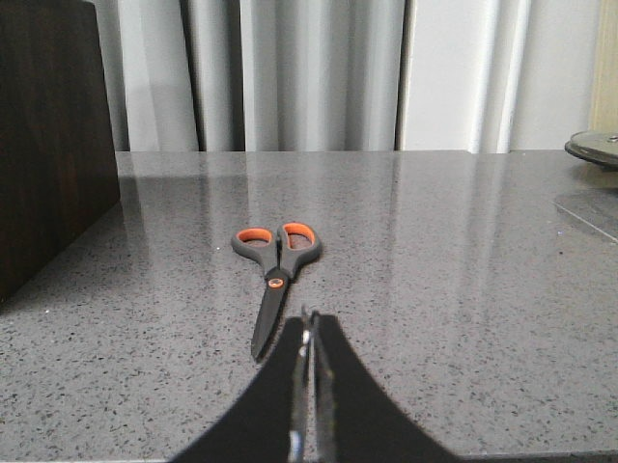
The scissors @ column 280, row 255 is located 287 millimetres from the end effector's fingertips.
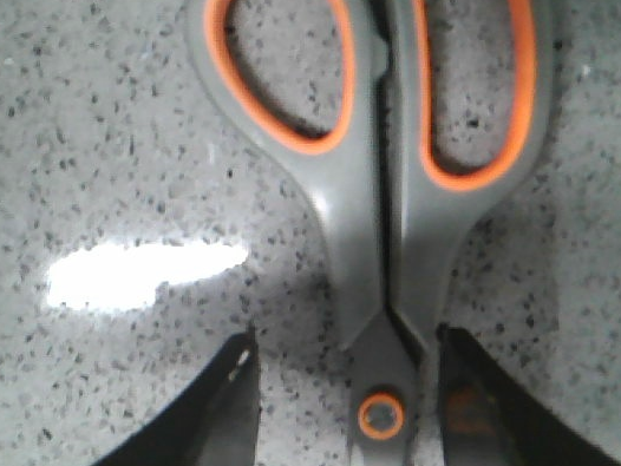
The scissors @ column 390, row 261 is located 29 millimetres from the end effector's fingertips.
